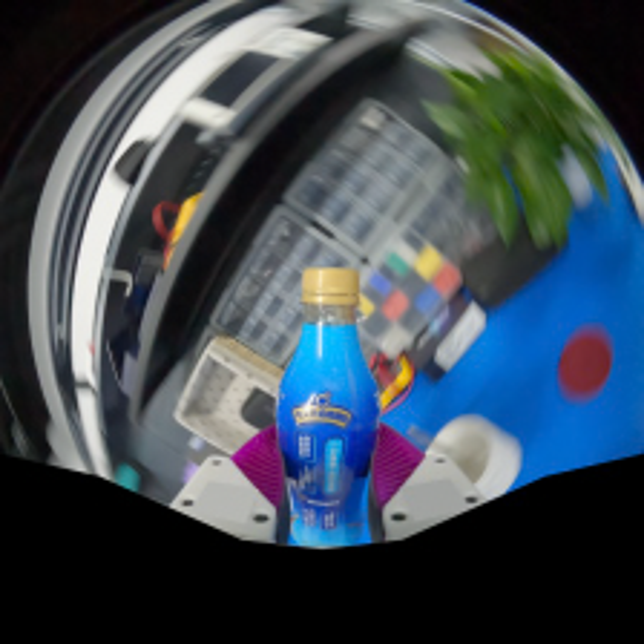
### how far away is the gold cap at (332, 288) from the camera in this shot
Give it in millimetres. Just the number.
106

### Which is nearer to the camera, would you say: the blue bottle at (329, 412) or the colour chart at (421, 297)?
blue bottle

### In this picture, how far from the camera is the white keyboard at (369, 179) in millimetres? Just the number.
386

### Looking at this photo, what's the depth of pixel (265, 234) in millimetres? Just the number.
418

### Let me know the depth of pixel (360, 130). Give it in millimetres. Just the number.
348

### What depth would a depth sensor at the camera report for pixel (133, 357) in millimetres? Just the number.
433

